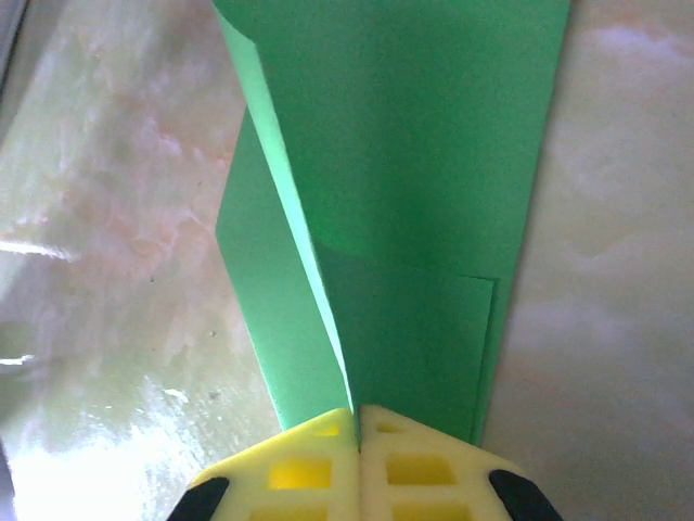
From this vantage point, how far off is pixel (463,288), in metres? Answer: roughly 0.091 metres
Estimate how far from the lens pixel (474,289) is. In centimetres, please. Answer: roughly 8.9 centimetres
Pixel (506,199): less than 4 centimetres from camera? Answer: no
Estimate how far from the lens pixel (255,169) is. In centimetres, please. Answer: roughly 13.6 centimetres
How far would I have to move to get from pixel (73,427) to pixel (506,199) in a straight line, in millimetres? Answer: roughly 204 millimetres
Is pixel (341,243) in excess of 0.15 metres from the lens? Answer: no
